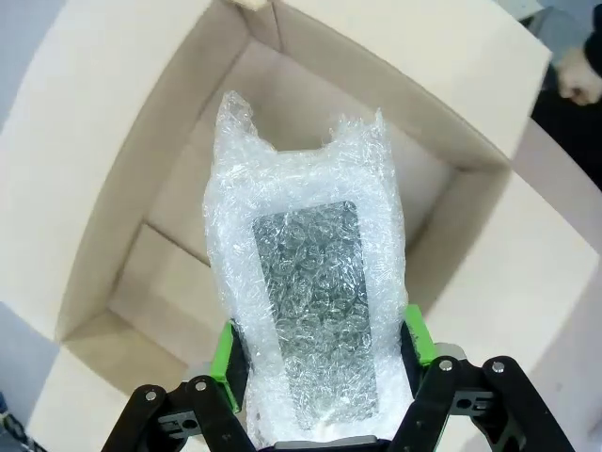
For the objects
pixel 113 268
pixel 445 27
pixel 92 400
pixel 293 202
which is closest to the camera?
pixel 293 202

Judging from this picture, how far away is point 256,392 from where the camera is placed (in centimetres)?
14.1

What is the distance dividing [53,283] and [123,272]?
0.105 metres

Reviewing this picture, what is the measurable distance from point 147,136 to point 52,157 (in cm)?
8.5

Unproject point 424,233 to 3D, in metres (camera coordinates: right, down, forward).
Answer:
(0.119, 0.003, 0.314)

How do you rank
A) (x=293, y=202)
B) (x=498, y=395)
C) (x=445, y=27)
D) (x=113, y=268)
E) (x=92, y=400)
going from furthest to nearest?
1. (x=113, y=268)
2. (x=92, y=400)
3. (x=445, y=27)
4. (x=293, y=202)
5. (x=498, y=395)

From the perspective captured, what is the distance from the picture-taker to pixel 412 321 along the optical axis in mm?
130

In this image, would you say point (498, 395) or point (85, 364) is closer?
point (498, 395)

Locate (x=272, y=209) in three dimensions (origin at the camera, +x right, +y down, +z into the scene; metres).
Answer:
(-0.010, -0.007, 0.123)

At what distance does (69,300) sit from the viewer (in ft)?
0.855

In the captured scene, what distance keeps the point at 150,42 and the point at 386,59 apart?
170 mm

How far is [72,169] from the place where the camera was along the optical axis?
22.5cm

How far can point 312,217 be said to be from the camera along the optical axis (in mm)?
123

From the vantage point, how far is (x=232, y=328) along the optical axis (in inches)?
5.26

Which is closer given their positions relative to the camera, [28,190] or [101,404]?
[28,190]

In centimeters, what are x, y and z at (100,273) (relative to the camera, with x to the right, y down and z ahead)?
(-20.1, 4.4, 29.9)

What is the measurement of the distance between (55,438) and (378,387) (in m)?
0.350

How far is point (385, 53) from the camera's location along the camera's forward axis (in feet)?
0.670

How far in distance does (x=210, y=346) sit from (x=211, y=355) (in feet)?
0.040

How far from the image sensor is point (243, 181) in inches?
4.80

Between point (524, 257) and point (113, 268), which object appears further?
point (113, 268)

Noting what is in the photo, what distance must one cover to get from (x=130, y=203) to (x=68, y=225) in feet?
0.218

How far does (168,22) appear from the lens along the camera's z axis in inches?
8.10
